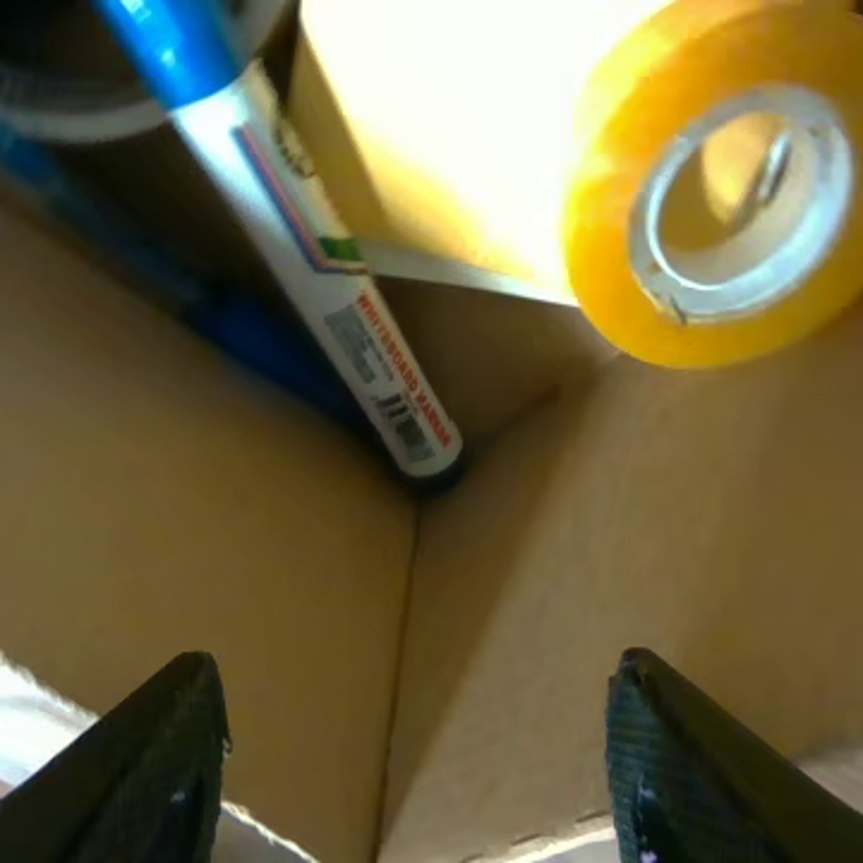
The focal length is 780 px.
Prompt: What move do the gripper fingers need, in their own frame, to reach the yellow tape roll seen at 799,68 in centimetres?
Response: Go 6.4 cm right, 7.2 cm up and 7.1 cm forward.

